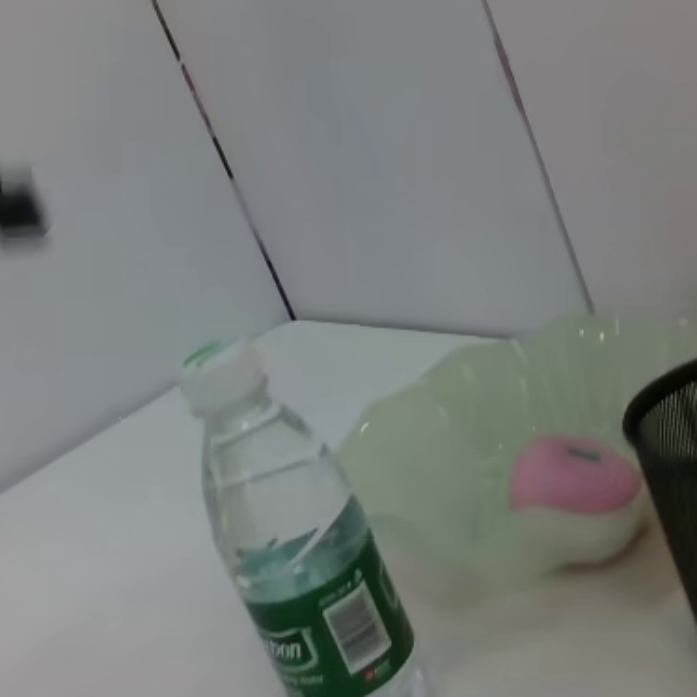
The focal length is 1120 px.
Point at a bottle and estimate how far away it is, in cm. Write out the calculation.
Pixel: (295, 545)
Opposite edges: (228, 571), (360, 507)
Span in pixels = √((360 - 228)² + (571 - 507)²) = 147 px
Physical span ≈ 5.9 cm
Depth = focal length × physical span / span in pixels = 1120 × 5.9 / 147 = 45.0 cm
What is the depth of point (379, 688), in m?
0.460
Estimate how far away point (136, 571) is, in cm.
69.8
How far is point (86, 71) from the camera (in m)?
0.946
